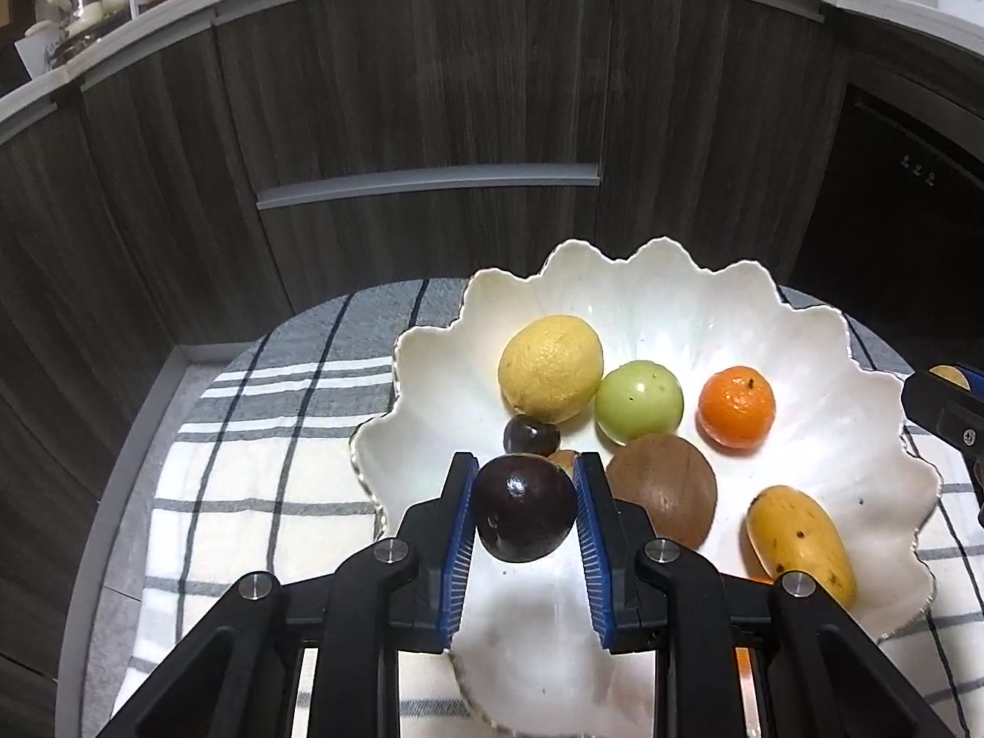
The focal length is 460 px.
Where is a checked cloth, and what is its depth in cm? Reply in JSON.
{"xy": [250, 484], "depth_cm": 23.1}
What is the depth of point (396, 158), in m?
0.65
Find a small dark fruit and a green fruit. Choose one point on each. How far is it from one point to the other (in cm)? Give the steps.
Small dark fruit: at (531, 438), depth ≈ 22.6 cm
Green fruit: at (639, 403), depth ≈ 22.1 cm
Offset across the image ≈ 5.6 cm
Depth offset = 22.6 − 22.1 = 0.5 cm
Total distance = √(offset across the image² + depth offset²) = √(5.6² + 0.5²) = 5.6 cm
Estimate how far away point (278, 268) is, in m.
0.76
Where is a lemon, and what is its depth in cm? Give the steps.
Pixel: (550, 367)
Opposite edges: (534, 417), (569, 315)
Size in the image = √((569 − 534)² + (417 − 315)²) = 108 px
Real size ≈ 5.8 cm
Distance from the camera = focal length × real size / size in the image = 460 × 5.8 / 108 = 24.7 cm
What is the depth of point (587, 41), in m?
0.53
